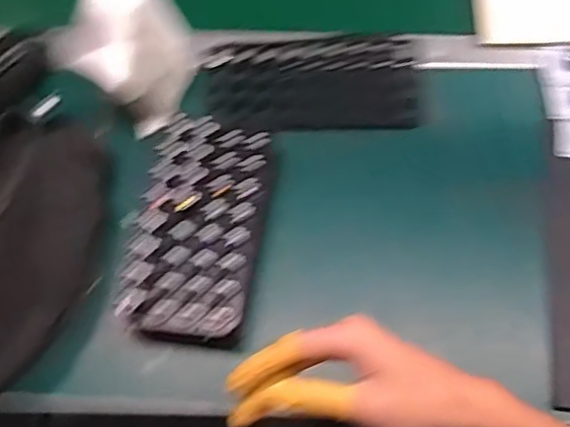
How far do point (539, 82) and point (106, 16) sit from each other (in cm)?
40.0

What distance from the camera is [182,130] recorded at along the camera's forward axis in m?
0.582

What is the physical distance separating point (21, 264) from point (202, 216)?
16.5 centimetres

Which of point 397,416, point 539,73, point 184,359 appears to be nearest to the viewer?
point 397,416

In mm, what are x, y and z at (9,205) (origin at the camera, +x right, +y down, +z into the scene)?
(-236, -6, 580)

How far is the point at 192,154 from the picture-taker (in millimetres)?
572

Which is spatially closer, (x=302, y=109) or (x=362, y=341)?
(x=362, y=341)

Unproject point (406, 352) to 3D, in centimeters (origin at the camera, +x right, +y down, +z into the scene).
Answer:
(7.7, 8.7, 39.5)

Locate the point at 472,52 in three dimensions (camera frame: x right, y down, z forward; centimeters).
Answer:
(19.1, -16.2, 65.2)

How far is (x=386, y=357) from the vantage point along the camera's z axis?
388 millimetres

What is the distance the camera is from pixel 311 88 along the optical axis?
0.644m

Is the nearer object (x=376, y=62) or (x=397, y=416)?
(x=397, y=416)

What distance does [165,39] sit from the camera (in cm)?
62.0

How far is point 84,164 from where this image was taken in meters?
0.606

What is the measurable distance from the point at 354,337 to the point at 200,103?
34.1 centimetres

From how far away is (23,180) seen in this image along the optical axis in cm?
58.2

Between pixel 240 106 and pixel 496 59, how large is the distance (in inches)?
10.26

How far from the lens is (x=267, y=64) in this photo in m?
0.669

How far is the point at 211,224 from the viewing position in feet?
1.834

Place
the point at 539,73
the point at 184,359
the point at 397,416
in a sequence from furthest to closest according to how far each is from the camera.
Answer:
1. the point at 539,73
2. the point at 184,359
3. the point at 397,416

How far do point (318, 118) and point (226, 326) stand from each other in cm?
23.0

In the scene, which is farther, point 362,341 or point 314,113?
point 314,113

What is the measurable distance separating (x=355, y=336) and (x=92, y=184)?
0.316 metres
